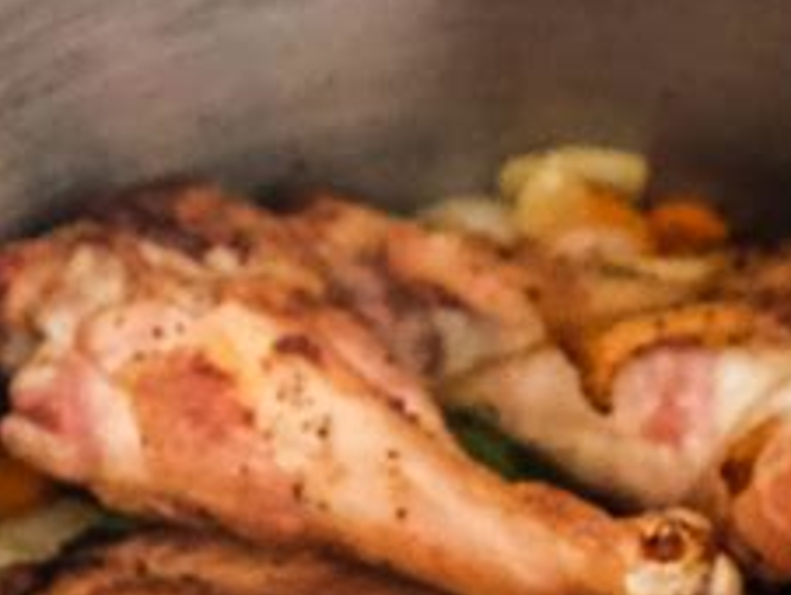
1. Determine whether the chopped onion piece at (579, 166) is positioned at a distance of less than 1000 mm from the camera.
Yes
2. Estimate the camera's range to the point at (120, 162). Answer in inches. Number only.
26.6
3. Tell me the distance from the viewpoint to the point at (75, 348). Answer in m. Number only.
0.643
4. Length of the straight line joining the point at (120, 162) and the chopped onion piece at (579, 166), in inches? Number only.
3.5
